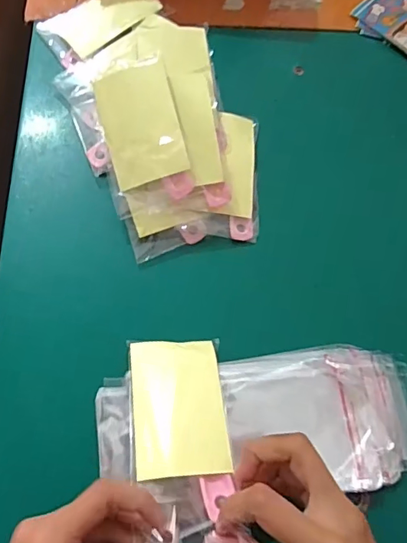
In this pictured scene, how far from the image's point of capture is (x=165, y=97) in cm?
34.8

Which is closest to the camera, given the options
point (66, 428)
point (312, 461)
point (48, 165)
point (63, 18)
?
point (312, 461)

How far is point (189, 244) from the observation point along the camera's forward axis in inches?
15.02

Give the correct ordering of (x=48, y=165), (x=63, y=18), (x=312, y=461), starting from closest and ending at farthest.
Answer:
(x=312, y=461), (x=48, y=165), (x=63, y=18)

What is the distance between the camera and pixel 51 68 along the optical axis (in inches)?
16.02

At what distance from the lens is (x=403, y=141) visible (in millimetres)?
441

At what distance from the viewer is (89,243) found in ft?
1.207

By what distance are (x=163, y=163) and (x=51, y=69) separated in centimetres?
15.8

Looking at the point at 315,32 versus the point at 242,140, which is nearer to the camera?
the point at 242,140

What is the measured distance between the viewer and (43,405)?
33.7 cm

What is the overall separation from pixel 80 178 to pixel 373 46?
0.311 metres

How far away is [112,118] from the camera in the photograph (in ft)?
1.163

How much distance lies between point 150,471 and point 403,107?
0.382 m

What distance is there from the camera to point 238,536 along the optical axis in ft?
0.914

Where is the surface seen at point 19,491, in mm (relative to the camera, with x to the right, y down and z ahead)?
(-125, 148, 315)

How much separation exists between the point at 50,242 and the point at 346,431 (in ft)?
0.844

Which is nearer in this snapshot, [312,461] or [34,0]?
[312,461]

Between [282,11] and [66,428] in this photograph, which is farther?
[282,11]

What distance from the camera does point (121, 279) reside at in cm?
36.7

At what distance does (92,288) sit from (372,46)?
35.3 centimetres

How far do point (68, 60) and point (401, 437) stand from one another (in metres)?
0.406

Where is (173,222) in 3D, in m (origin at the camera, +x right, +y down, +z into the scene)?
(-0.025, -0.039, 0.365)

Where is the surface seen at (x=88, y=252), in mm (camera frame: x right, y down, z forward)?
(-92, -15, 366)
